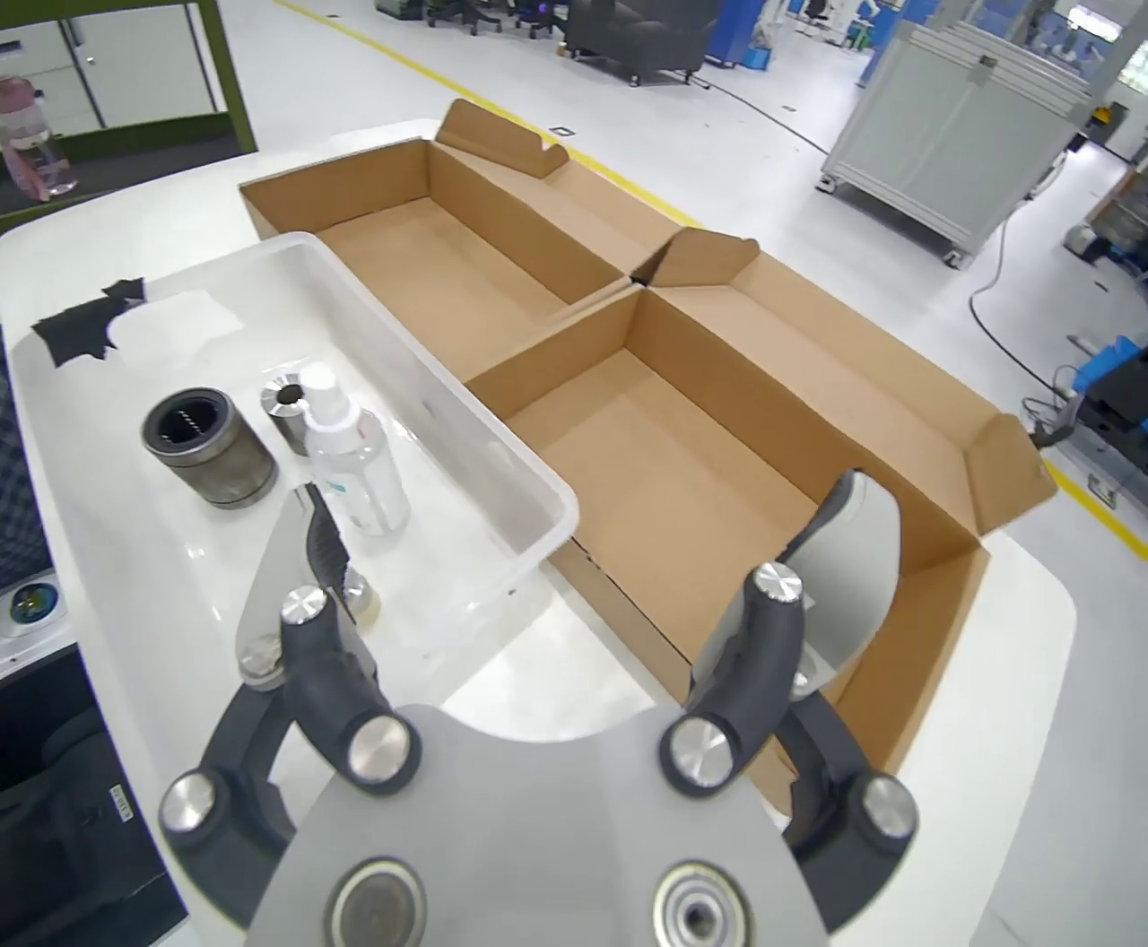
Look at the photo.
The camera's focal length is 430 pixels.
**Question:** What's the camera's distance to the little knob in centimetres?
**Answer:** About 25.4 centimeters.

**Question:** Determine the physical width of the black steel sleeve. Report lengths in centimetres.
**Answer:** About 5.1 centimeters.

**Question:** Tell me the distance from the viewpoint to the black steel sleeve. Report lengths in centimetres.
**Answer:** About 24.2 centimeters.

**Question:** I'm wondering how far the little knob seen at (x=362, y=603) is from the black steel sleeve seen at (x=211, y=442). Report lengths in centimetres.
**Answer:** About 12.7 centimeters.

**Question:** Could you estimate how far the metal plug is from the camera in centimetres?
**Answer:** About 28.6 centimeters.

